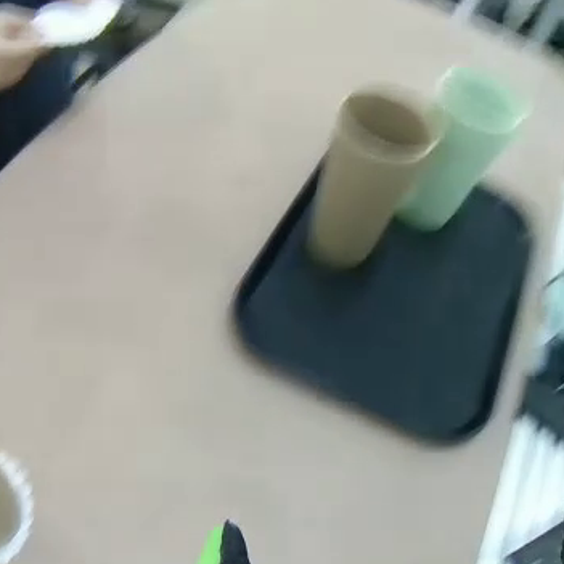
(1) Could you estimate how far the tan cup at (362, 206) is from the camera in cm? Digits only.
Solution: 49.4
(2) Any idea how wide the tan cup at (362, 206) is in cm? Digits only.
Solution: 7.4
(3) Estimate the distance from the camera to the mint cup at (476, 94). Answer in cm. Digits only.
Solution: 54.7
